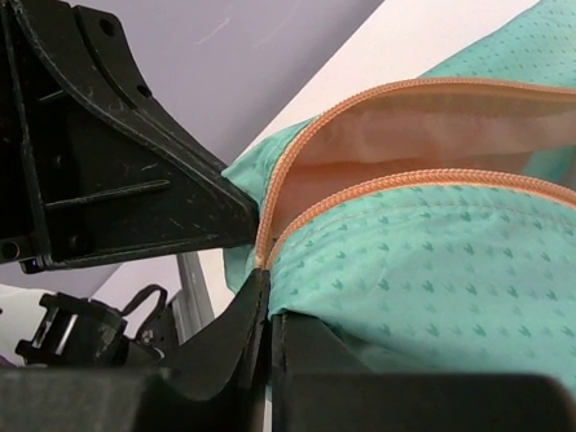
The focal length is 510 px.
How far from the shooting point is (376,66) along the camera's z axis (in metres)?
0.619

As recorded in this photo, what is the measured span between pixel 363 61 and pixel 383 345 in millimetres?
587

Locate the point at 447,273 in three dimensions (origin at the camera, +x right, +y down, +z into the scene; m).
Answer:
(0.039, 0.014, 0.124)

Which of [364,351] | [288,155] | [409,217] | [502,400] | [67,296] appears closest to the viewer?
[502,400]

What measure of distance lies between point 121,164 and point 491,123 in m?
0.141

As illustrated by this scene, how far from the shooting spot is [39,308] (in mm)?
472

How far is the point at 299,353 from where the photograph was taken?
0.085m

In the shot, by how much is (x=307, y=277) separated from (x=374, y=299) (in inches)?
0.70

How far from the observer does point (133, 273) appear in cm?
77.4

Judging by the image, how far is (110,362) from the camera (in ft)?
1.593

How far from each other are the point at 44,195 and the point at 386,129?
0.409 ft

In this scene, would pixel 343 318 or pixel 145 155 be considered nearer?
pixel 343 318

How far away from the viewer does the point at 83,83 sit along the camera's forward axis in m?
0.182

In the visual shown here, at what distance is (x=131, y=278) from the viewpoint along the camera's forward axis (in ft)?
2.534

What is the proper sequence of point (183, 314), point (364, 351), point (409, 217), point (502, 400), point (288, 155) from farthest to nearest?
1. point (183, 314)
2. point (288, 155)
3. point (409, 217)
4. point (364, 351)
5. point (502, 400)

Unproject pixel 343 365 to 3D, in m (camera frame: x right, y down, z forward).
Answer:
(0.009, 0.024, 0.080)

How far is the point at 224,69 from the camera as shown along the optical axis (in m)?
0.722

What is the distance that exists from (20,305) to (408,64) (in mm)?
472

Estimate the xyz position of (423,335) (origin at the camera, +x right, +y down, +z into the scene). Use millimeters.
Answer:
(31, 27, 114)

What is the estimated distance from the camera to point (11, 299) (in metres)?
0.467

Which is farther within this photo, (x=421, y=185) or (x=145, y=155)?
(x=145, y=155)

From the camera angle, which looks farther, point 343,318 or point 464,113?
point 464,113

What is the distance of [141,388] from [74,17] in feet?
0.669
